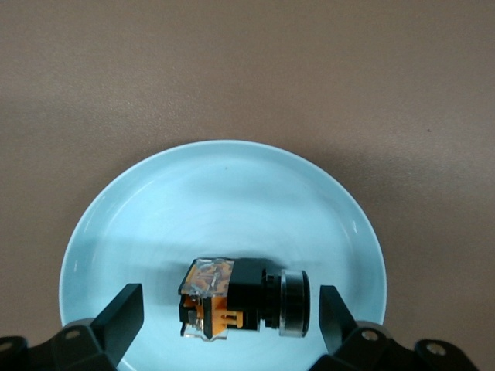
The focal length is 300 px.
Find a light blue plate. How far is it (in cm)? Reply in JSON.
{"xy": [233, 199], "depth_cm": 17.2}
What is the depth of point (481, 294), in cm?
20.0
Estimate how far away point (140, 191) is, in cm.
16.4
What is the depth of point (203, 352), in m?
0.188
